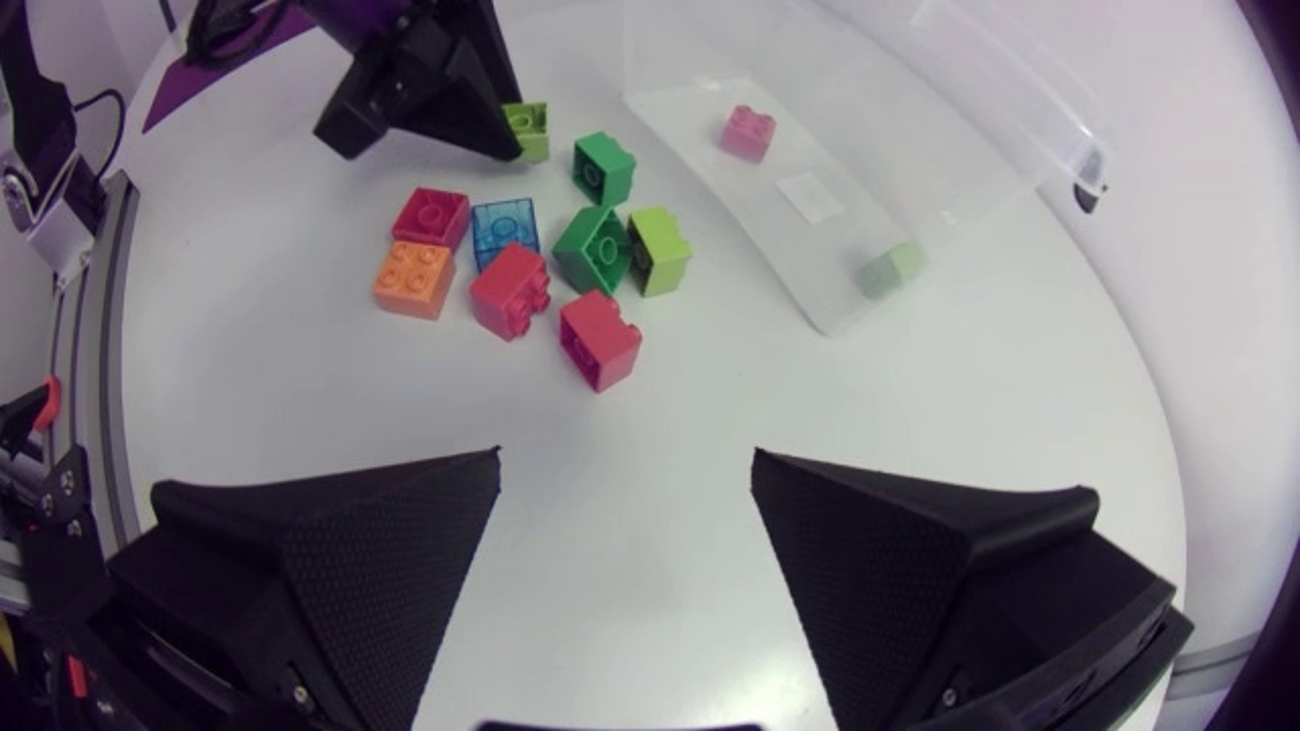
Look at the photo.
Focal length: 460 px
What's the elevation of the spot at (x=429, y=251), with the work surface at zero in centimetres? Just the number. 2.1
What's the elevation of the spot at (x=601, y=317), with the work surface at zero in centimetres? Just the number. 3.2
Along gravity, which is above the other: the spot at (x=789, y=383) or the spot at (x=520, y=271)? spot at (x=520, y=271)
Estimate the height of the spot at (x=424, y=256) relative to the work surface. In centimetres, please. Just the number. 2.0
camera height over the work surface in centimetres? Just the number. 19.7
